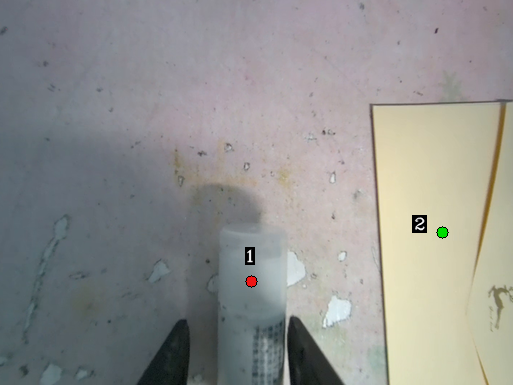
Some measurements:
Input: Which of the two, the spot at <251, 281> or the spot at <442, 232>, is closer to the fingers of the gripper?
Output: spot at <251, 281>
